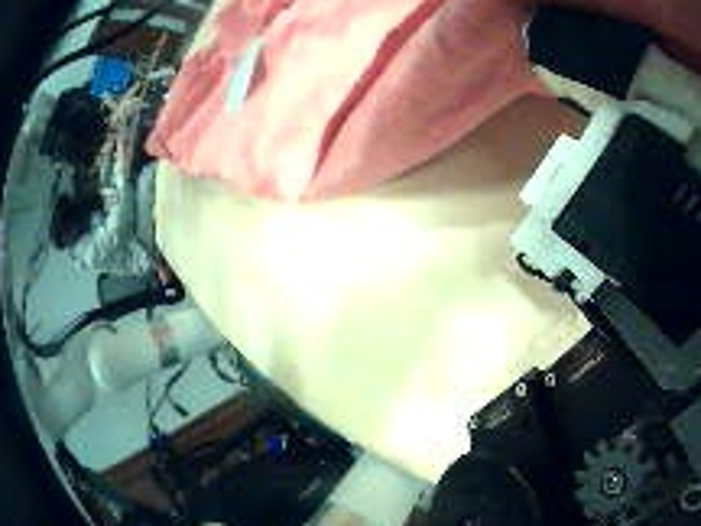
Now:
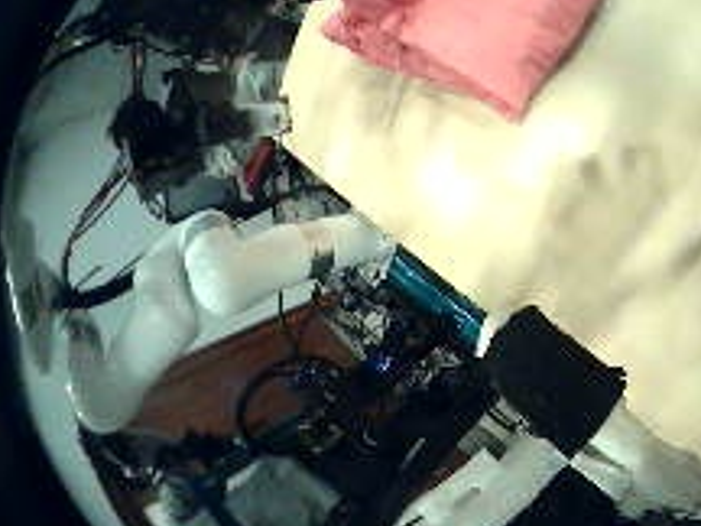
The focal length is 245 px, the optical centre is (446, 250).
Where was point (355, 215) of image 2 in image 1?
[196, 311]
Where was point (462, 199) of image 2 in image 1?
[234, 290]
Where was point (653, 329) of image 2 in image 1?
[399, 398]
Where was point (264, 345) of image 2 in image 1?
[205, 440]
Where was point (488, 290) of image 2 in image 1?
[276, 368]
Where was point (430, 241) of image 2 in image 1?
[231, 329]
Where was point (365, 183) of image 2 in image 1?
[195, 282]
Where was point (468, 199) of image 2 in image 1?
[236, 290]
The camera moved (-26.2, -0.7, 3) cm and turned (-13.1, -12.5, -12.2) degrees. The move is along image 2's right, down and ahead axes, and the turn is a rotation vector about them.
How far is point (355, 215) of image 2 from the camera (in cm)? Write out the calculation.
In image 1: (196, 311)
Lens distortion: too large to triangulate
Depth ≈ 42.6 cm
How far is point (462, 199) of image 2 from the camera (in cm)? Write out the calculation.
In image 1: (234, 290)
Lens distortion: too large to triangulate
Depth ≈ 31.6 cm
